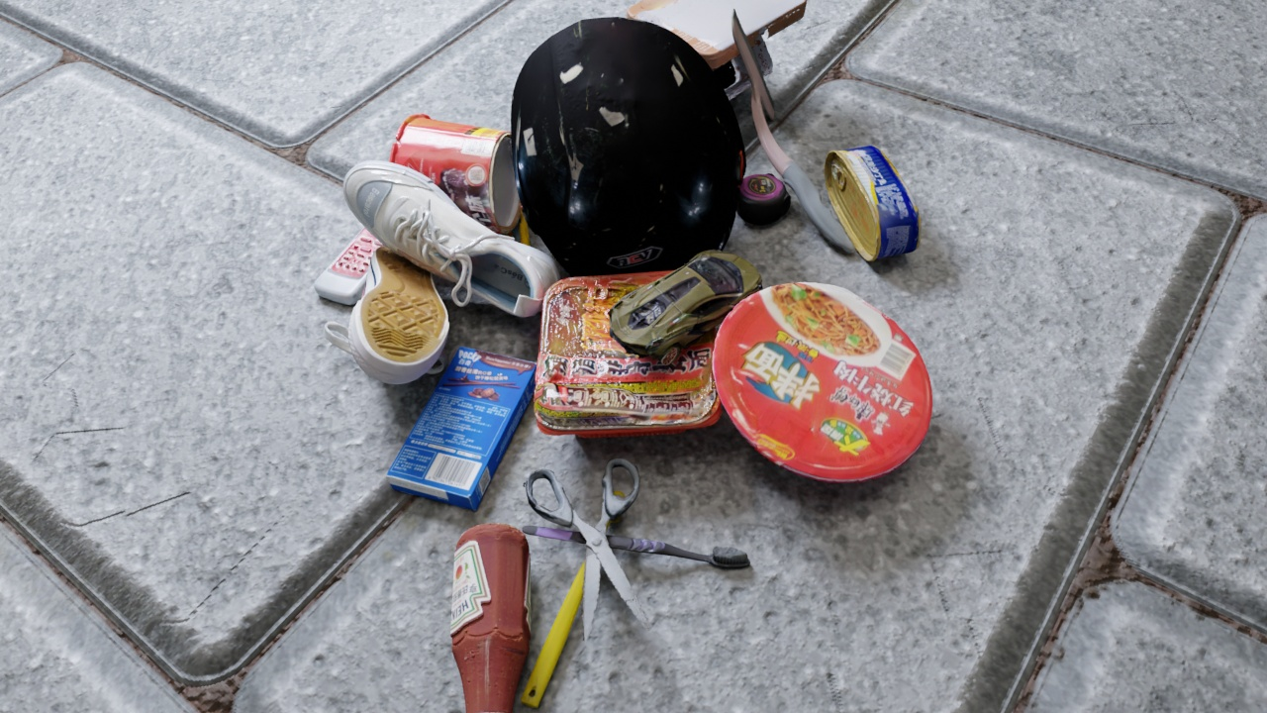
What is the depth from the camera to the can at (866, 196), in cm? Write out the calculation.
Opposite edges: (846, 150), (898, 255)
Physical size across the line of sight ~ 12.4 cm
Apparent size = sqrt((898 - 846)**2 + (255 - 150)**2) = 117 px
Focal length ~ 910 px
Depth = focal length * physical size / apparent size = 910 * 12.4 / 117 = 96.4 cm
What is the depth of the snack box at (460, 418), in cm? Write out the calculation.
Opposite edges: (499, 354), (428, 498)
Physical size across the line of sight ~ 14.9 cm
Apparent size = sqrt((499 - 428)**2 + (498 - 354)**2) = 161 px
Depth = focal length * physical size / apparent size = 910 * 14.9 / 161 = 84.2 cm
